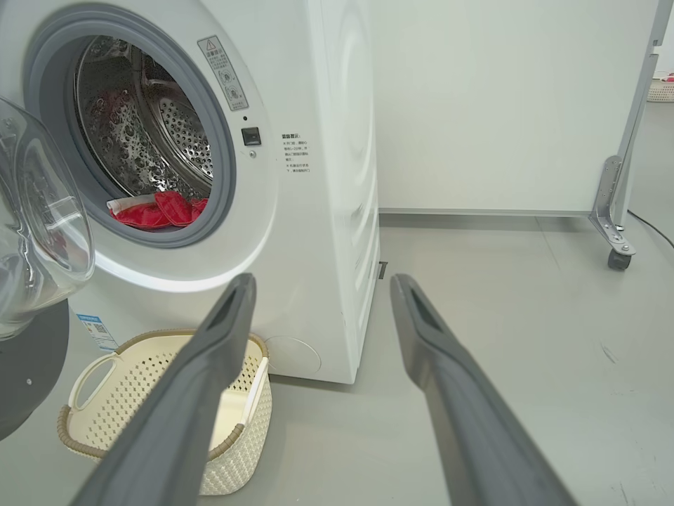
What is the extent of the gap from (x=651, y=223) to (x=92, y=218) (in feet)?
4.337

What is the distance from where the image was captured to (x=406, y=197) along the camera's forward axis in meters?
1.002

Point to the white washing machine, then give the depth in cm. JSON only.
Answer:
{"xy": [323, 211], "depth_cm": 42.3}

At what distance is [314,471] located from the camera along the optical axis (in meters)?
0.470

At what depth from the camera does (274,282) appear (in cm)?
49.3

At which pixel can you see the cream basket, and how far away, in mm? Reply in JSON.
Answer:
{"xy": [239, 450], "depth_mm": 413}

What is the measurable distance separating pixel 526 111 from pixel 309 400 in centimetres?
81.5

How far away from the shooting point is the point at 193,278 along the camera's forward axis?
53.5 cm

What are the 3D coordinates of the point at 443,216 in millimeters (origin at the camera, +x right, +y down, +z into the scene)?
(334, -114, 1132)

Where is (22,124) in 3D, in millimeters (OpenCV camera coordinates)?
(-334, -139, 342)

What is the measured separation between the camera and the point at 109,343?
66.1 centimetres

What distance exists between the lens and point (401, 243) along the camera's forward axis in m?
1.018

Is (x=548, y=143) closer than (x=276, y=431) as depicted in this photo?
No

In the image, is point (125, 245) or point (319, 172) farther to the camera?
point (125, 245)

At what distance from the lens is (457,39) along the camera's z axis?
2.680ft

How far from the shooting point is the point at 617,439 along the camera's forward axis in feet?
1.564

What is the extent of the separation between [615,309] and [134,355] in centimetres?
91.3

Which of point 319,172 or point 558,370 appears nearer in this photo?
point 319,172

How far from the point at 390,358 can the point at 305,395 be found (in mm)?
173
